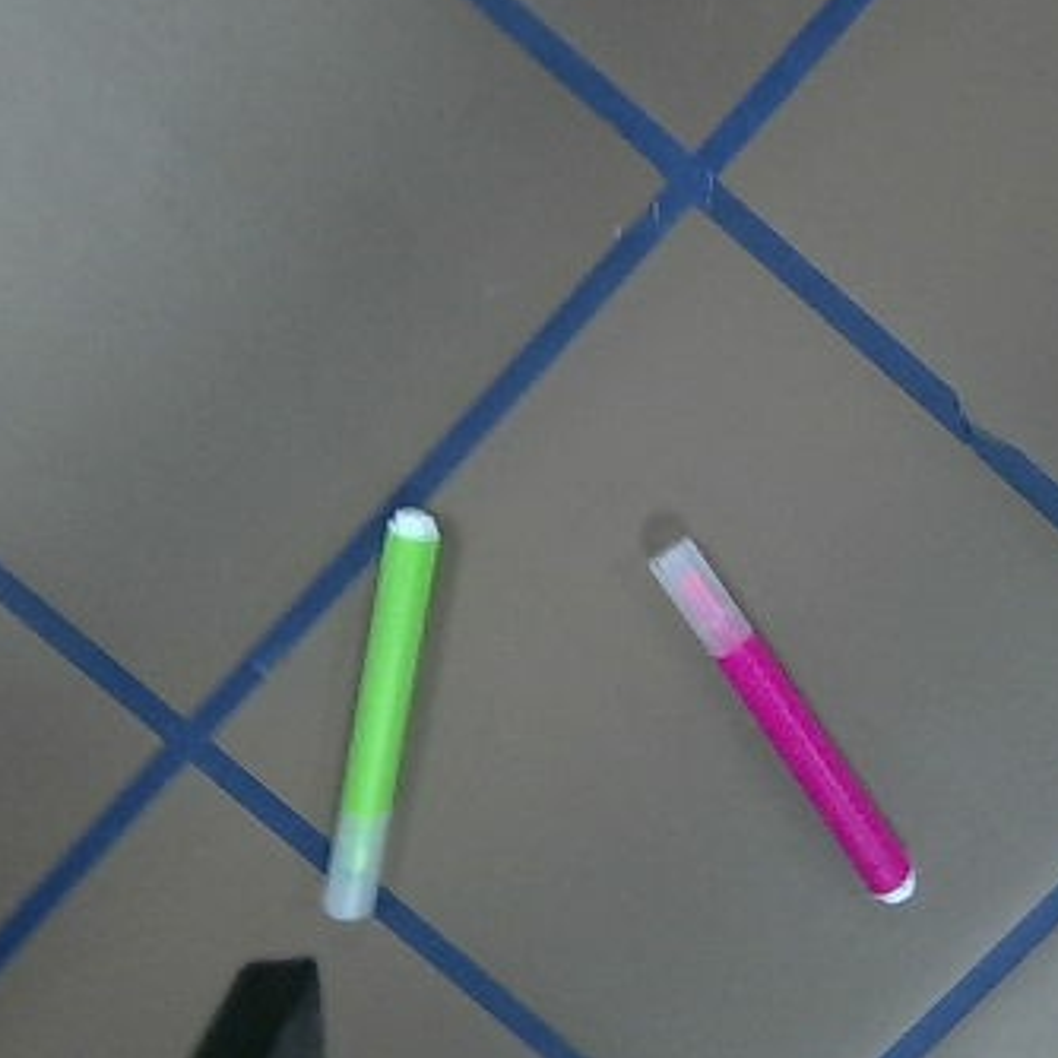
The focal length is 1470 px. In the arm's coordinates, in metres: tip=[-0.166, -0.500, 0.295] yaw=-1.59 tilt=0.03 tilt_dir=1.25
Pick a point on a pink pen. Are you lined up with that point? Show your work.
Pink pen: pixel (841, 796)
Going straight down, the gripper lands at: (723, 546)
Offset right in the image ≈ 0.034 m
Offset up in the image ≈ -0.077 m
Image right, in the arm's axes = (cos(yaw), sin(yaw)) = (cos(-1.59), sin(-1.59)) = (-0.019, -1.000)
Image up, in the arm's axes = (-sin(yaw), cos(yaw)) = (1.000, -0.019)
Move = offset right × image right + offset up × image up = 0.034 × (-0.019, -1.000) + (-0.077) × (1.000, -0.019) = (-0.078, -0.033) m
Target = tip + move = (-0.166, -0.500) + (-0.078, -0.033) = (-0.244, -0.533) m
Distance to move = √((-0.078)² + (-0.033)²) = 0.085 m
Lined up (within 0.02 m)? 0.085 ≥ 0.02, so no
